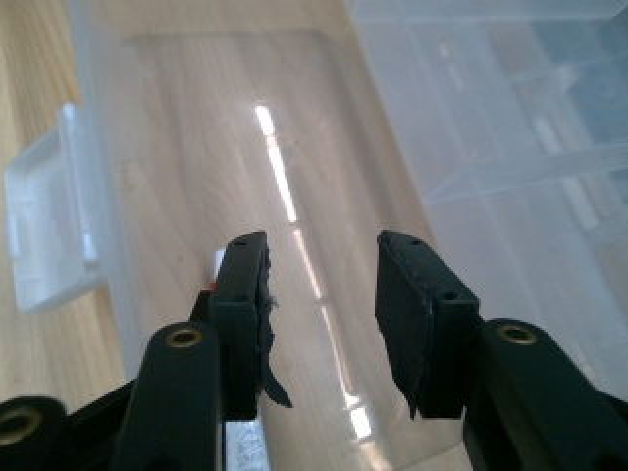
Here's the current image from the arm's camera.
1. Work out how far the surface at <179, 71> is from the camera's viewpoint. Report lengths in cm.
Somewhere near 28.3 centimetres.
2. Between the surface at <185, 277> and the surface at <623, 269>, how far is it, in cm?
I get 32.1 centimetres.
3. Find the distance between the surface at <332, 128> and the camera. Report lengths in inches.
Its depth is about 11.9 inches.
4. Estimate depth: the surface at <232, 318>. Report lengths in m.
The surface at <232, 318> sits about 0.073 metres away.
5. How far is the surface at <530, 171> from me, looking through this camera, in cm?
The camera is 34.1 centimetres from the surface at <530, 171>.
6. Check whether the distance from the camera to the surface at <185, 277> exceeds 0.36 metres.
No
